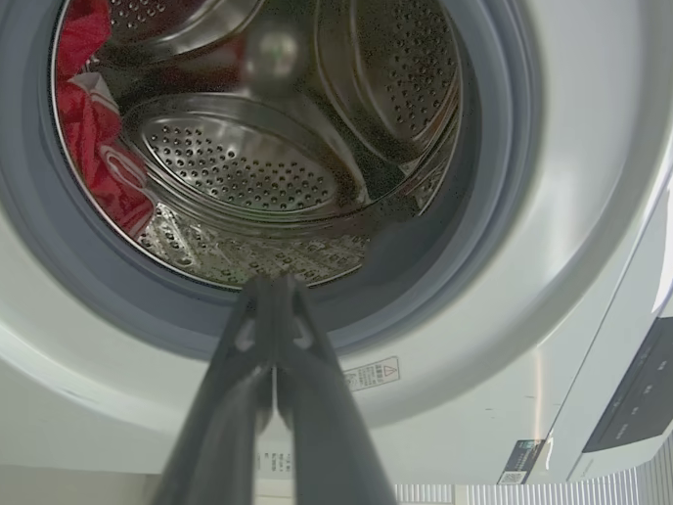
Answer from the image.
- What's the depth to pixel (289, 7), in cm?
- around 60.7 centimetres
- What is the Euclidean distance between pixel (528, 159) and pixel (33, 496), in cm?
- around 103.9 centimetres
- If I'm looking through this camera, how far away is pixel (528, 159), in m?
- around 0.315 metres
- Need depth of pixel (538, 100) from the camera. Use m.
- around 0.299 metres
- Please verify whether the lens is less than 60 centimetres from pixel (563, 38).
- yes
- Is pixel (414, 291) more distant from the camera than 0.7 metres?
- no
